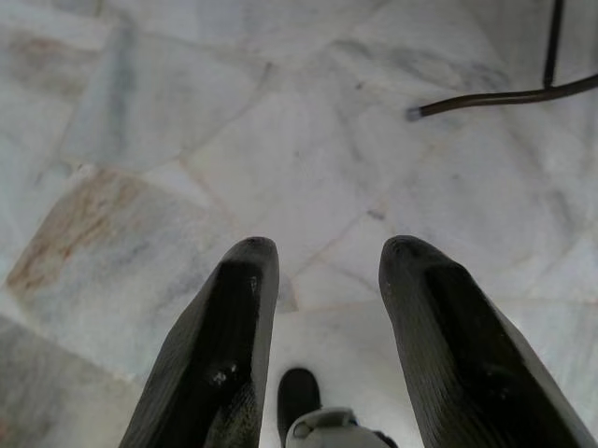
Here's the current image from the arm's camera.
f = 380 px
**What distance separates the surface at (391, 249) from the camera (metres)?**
0.097

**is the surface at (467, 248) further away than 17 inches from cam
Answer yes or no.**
yes

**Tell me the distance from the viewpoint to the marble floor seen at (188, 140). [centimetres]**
77.4

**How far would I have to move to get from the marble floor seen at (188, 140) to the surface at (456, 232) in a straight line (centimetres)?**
56.6

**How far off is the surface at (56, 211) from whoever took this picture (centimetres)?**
71.4

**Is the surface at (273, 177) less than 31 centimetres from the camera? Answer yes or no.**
no

